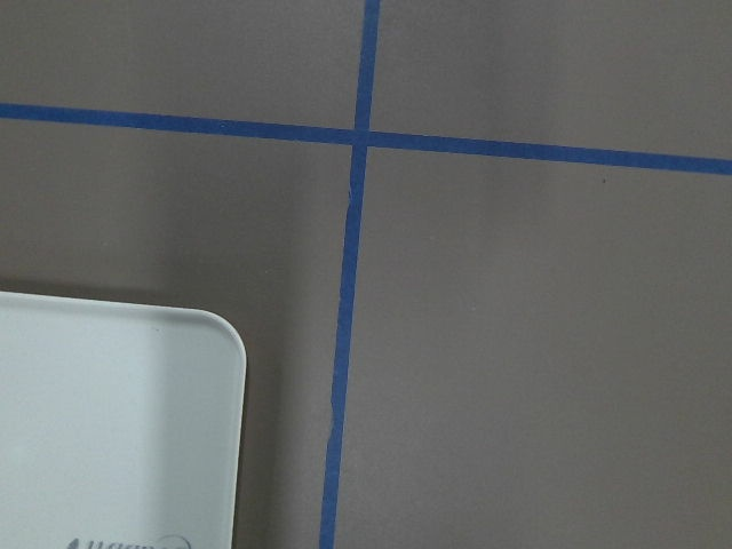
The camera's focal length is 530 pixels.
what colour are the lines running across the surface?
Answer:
the lines are blue.
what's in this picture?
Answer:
a grey-brown surface with two blue lines crossing on it, and part of a white tray-like object with a rounded corner and some dark lettering at the lower left.
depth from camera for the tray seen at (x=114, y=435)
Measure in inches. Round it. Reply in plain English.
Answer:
The photo places the tray seen at (x=114, y=435) at a depth of 14 in.
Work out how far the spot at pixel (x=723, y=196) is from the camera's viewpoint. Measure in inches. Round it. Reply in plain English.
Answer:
The spot at pixel (x=723, y=196) sits 14 in from the camera.
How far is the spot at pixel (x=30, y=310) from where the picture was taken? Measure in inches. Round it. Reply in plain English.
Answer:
The depth at the spot at pixel (x=30, y=310) is 14 in.
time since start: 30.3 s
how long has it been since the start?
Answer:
it's been 30.3 seconds since the start.
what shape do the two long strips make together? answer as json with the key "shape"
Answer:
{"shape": "cross"}
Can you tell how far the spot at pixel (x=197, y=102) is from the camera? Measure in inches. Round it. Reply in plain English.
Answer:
In camera coordinates, the spot at pixel (x=197, y=102) has a depth of 14 in.
